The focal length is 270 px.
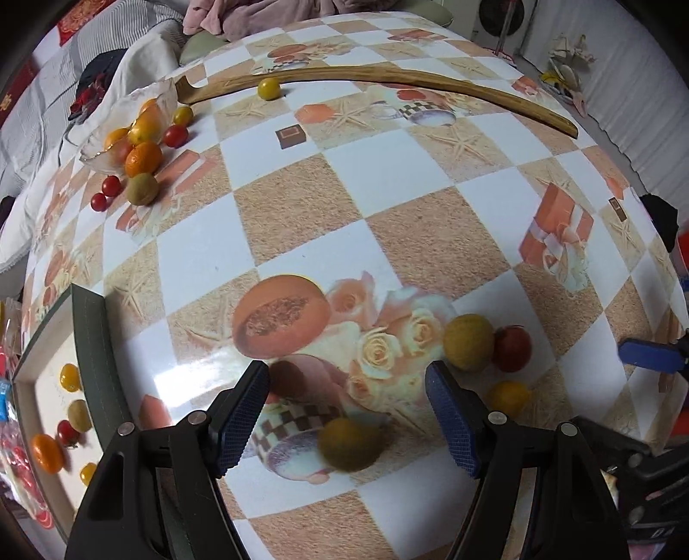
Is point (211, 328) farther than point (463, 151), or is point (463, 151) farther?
point (463, 151)

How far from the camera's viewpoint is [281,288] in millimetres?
136

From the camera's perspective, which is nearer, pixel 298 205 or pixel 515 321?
pixel 515 321

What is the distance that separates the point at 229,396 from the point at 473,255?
13.8 cm

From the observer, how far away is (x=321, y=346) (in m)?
0.13

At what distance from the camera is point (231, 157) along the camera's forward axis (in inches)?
6.61

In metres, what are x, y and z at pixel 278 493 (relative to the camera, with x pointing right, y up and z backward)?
(-0.035, -0.102, -0.105)

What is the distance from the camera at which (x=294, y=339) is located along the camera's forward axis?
12.8 centimetres

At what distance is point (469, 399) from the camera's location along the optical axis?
82 mm

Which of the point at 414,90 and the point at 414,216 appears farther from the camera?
the point at 414,90

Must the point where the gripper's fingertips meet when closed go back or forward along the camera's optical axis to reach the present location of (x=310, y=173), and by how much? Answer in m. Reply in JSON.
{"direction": "forward", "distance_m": 0.027}

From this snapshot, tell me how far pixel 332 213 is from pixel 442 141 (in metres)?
0.10

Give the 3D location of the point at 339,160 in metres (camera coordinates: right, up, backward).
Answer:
(-0.005, 0.089, -0.160)

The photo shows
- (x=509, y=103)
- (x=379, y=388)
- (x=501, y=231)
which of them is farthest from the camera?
(x=509, y=103)

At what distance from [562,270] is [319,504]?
0.20 metres

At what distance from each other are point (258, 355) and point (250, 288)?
36 mm

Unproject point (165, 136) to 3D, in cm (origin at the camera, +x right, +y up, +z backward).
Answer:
(-16.4, 14.2, -16.6)

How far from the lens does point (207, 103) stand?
201 millimetres

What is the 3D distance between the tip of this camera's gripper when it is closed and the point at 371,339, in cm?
1.8

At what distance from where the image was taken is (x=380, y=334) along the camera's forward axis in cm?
12.7

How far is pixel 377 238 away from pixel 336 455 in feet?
0.36

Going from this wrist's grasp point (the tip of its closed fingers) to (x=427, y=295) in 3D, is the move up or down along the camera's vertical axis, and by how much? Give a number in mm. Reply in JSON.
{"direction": "up", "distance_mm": 34}

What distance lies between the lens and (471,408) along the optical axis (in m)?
0.08

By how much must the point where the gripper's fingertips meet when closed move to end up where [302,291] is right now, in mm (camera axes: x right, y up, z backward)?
(-23, 36, -5)

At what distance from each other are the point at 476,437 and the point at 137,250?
225 mm

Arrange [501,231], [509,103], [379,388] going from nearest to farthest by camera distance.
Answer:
[379,388], [501,231], [509,103]

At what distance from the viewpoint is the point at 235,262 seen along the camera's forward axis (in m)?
0.14
